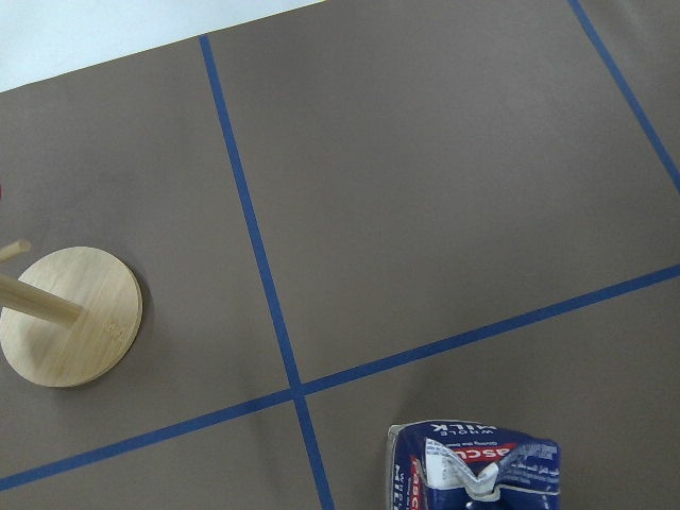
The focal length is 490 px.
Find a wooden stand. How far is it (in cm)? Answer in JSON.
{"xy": [71, 312], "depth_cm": 43.3}
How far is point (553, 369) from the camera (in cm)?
42.4
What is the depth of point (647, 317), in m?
0.433
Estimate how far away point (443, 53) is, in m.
0.528
